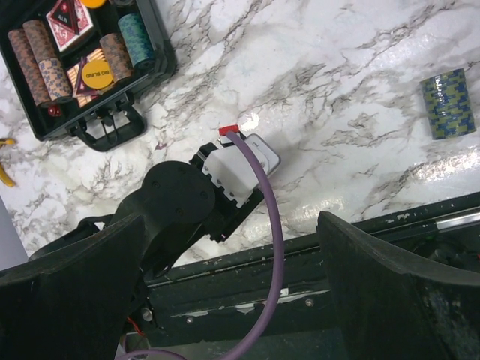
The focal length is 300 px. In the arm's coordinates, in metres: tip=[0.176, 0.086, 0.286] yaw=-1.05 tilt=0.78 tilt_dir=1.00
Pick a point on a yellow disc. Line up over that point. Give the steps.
Yellow disc: pixel (97, 76)
Where the gripper would land: (324, 159)
Gap right in the picture: about -0.343 m
Gap up in the picture: about 0.128 m
Picture right, in the arm's axes = (cos(yaw), sin(yaw)) = (cos(-1.05), sin(-1.05)) = (0.498, -0.867)
Picture up, in the arm's axes = (-sin(yaw), cos(yaw)) = (0.867, 0.498)
Move = gap right * picture right + gap up * picture up = -0.343 * (0.498, -0.867) + 0.128 * (0.867, 0.498) = (-0.060, 0.361) m
New position = tip + move = (0.176, 0.086) + (-0.060, 0.361) = (0.116, 0.447) m
Length of the move = sqrt((-0.060)^2 + 0.361^2) = 0.366 m
Lined up already (within 0.02 m)? 0.366 >= 0.02, so no
